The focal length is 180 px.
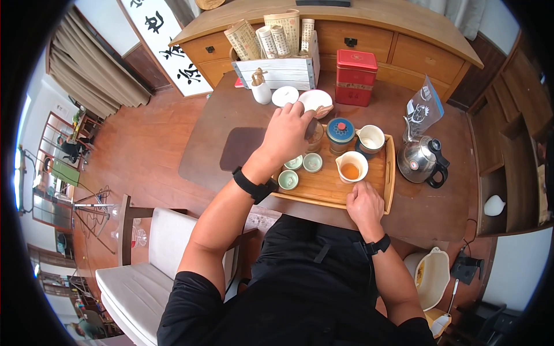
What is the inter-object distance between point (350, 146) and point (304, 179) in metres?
0.174

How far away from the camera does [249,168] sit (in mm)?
339

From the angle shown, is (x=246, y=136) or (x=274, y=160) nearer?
(x=274, y=160)

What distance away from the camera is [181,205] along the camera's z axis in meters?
1.259

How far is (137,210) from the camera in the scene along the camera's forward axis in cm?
86.2

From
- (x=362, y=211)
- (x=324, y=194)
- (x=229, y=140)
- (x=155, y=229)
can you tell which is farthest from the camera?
(x=155, y=229)

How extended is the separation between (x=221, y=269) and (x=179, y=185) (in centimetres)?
129.6

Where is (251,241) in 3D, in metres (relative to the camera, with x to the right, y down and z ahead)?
(-0.227, 0.429, 1.013)

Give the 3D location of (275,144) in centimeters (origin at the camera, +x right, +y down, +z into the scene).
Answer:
(-2.6, -5.1, 34.8)

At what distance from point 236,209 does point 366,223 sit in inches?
12.00

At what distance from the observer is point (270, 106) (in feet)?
2.164

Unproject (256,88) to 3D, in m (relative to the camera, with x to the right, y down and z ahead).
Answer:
(-0.115, -0.292, 0.580)

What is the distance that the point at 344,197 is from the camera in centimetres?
48.7

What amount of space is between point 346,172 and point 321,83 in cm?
35.8

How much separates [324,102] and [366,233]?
42.2 centimetres

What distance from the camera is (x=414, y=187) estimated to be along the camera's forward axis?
453mm

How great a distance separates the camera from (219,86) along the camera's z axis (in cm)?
71.0

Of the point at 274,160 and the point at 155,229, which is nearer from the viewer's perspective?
the point at 274,160

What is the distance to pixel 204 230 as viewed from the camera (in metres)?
0.297

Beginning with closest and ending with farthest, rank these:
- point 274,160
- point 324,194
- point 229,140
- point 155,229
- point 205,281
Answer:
point 205,281 → point 274,160 → point 324,194 → point 229,140 → point 155,229

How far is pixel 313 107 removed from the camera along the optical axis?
57.7 centimetres

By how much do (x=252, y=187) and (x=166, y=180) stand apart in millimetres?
1483

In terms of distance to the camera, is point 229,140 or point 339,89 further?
point 229,140
